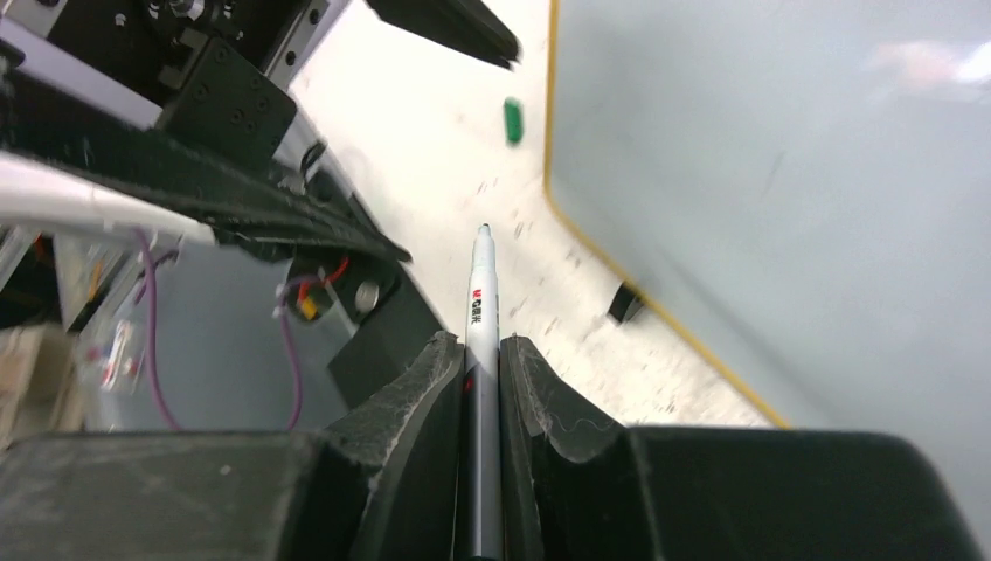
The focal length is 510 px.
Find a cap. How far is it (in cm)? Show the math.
Pixel: (513, 120)
Edges: (514, 98), (514, 146)
Size in the image = 146 - 98 = 48 px
True size ≈ 4.5 cm
Distance from the camera = focal length × true size / size in the image = 510 × 4.5 / 48 = 47.8 cm
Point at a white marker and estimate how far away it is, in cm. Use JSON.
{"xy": [482, 293], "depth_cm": 16.3}
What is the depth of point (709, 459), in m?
0.031
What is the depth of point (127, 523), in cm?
2.9
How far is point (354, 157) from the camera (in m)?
0.576
